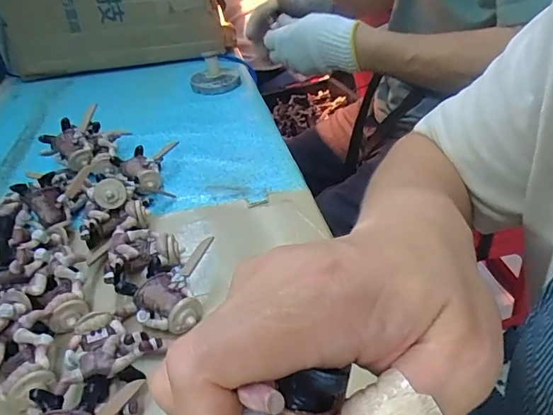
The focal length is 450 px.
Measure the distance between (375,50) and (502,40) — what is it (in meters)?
0.154

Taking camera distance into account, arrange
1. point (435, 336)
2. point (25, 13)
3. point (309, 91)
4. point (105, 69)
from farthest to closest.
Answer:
1. point (309, 91)
2. point (105, 69)
3. point (25, 13)
4. point (435, 336)

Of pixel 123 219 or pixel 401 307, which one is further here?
pixel 123 219

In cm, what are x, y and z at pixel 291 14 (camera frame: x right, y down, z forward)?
(2.3, -30.0, 69.5)

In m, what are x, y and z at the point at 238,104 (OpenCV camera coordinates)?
(-0.055, -0.150, 0.650)

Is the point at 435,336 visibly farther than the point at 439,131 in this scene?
No

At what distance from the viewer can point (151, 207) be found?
452 mm

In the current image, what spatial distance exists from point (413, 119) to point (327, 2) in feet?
0.823

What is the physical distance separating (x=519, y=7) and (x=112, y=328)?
0.528 meters

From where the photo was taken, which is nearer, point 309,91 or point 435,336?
point 435,336

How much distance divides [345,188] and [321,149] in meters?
0.160

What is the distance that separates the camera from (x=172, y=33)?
80.4 centimetres

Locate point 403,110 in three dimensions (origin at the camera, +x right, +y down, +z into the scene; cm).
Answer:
(21.3, -16.2, 75.1)

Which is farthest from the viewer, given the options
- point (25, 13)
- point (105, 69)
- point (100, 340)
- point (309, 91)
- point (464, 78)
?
point (309, 91)

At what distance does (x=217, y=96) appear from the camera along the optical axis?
68.2 cm

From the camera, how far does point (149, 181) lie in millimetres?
461

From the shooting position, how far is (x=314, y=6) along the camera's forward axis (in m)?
0.743

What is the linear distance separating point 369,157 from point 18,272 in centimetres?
58.8

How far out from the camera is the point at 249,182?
0.480 meters

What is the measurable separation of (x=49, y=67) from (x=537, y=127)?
796 millimetres

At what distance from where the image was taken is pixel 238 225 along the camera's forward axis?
421mm

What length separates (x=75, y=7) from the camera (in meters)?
0.735

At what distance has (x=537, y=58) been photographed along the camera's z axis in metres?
0.244
